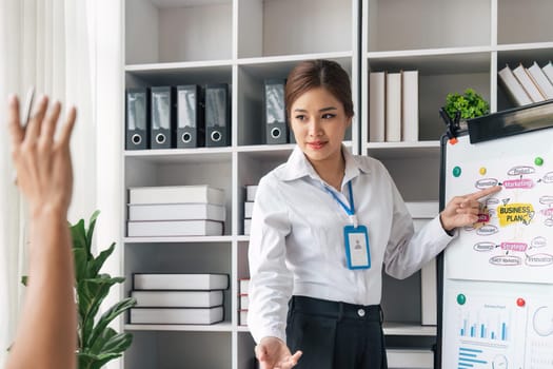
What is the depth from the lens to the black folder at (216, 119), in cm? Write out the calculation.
Edges: (217, 84), (217, 146)
Physical size across the view ≈ 25.1 cm
Size in pixels = 146 - 84 = 62 px
Focal length ≈ 770 px
Distance = focal length × physical size / size in pixels = 770 × 25.1 / 62 = 311.7 cm
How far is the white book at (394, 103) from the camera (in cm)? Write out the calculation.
Edges: (393, 73), (393, 142)
Physical size across the view ≈ 26.4 cm
Size in pixels = 142 - 73 = 69 px
Distance = focal length × physical size / size in pixels = 770 × 26.4 / 69 = 294.6 cm
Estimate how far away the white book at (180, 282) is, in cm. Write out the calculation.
Edges: (132, 281), (229, 281)
Physical size across the view ≈ 39.4 cm
Size in pixels = 229 - 132 = 97 px
Distance = focal length × physical size / size in pixels = 770 × 39.4 / 97 = 312.8 cm
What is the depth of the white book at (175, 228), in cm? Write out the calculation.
Edges: (127, 229), (223, 227)
Physical size across the view ≈ 39.1 cm
Size in pixels = √((223 - 127)² + (229 - 227)²) = 96 px
Distance = focal length × physical size / size in pixels = 770 × 39.1 / 96 = 313.6 cm
